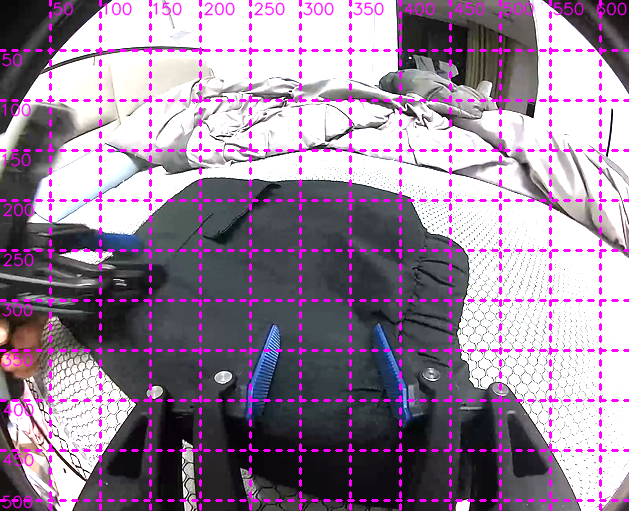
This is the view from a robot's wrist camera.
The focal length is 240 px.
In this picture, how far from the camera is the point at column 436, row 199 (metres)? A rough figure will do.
0.34 m.
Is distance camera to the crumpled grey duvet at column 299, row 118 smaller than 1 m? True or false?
True.
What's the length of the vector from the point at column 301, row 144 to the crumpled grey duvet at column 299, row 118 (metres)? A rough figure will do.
0.09 m.
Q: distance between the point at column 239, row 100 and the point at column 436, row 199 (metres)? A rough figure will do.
0.77 m.
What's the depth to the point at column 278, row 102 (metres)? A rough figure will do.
0.72 m.
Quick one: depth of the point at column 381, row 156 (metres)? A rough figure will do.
0.56 m.
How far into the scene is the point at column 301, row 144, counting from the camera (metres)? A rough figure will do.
0.61 m.
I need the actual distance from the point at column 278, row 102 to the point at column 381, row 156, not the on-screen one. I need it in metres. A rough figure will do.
0.48 m.
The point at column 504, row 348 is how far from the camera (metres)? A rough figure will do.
0.14 m.
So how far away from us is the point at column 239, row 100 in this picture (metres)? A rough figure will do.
0.68 m.
